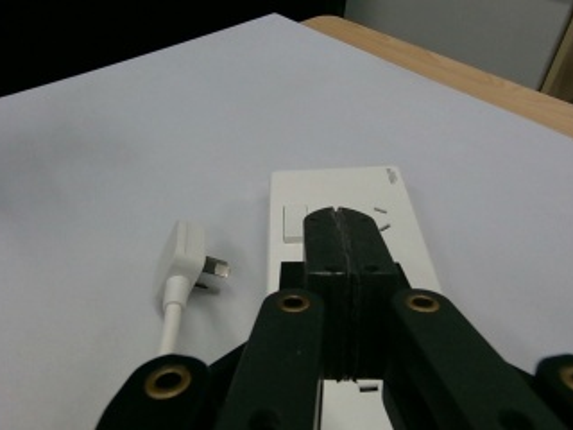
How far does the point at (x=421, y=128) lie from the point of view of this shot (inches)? 12.8
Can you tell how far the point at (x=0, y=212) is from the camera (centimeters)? 27.9
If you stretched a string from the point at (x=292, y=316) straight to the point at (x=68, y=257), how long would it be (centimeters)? 22.6
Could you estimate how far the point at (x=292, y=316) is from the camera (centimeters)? 6.7
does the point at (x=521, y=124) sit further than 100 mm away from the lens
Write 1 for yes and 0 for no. 1
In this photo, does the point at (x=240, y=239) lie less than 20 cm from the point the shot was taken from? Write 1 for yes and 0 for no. 0
